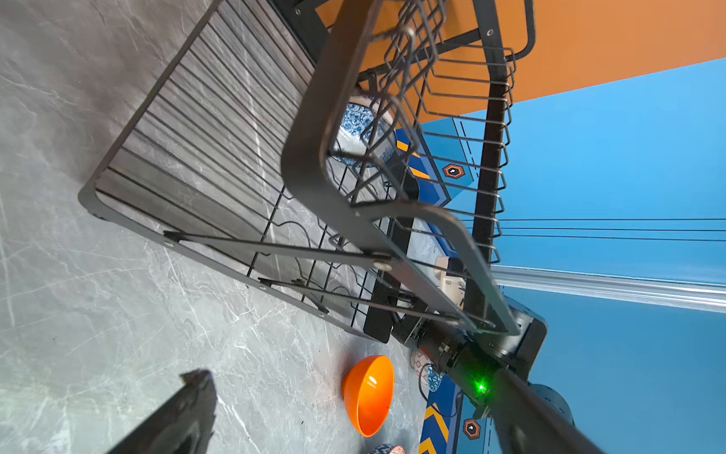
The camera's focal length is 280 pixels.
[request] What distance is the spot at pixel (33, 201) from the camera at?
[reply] It's about 19.4 cm away.
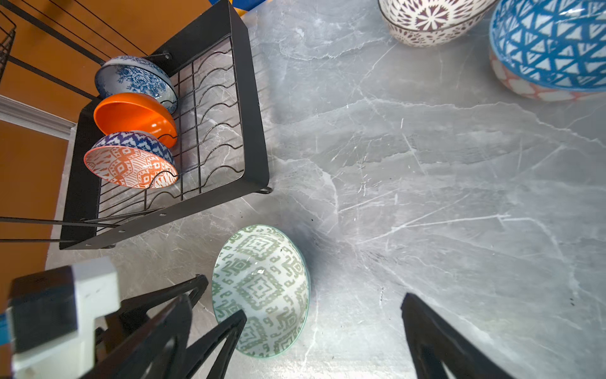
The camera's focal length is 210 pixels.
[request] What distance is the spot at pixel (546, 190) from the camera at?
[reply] It's about 18.7 cm away.
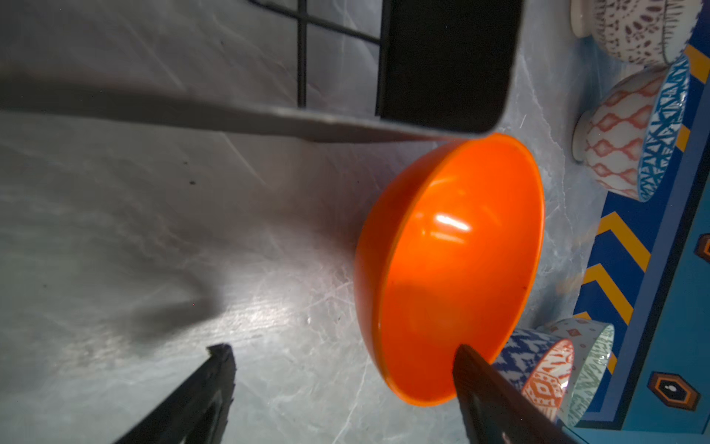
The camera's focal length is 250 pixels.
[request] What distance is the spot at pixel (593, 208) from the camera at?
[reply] It's about 34.0 cm away.
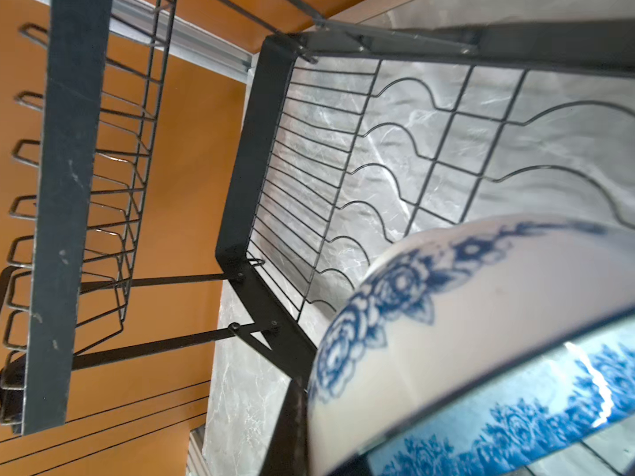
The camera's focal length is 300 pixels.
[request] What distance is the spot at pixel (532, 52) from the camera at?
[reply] It's about 16.4 cm away.
